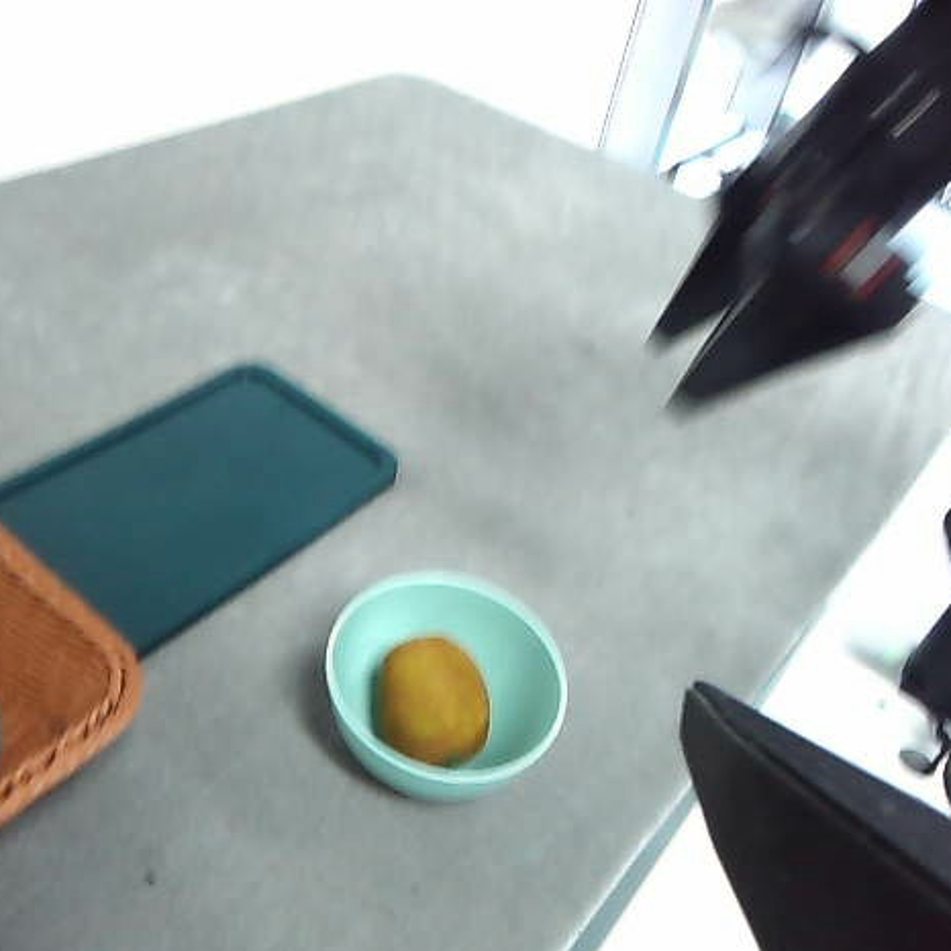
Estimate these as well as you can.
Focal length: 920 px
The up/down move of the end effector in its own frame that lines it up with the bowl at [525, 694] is 20 centimeters down.
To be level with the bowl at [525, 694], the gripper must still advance 31 centimeters.
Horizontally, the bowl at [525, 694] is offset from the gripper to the right.
